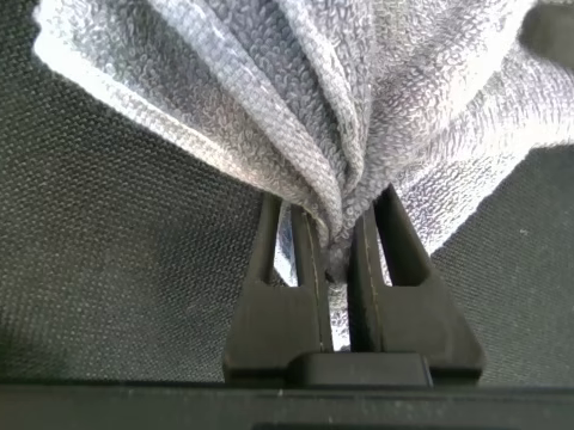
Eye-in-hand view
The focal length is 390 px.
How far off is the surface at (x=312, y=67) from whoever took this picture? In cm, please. The camera is 10.1 centimetres from the surface at (x=312, y=67).
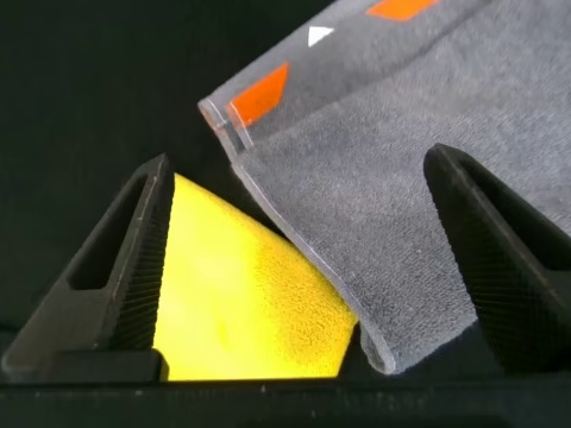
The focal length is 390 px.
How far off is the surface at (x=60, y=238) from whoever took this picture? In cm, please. The camera is 22.2 centimetres from the surface at (x=60, y=238).
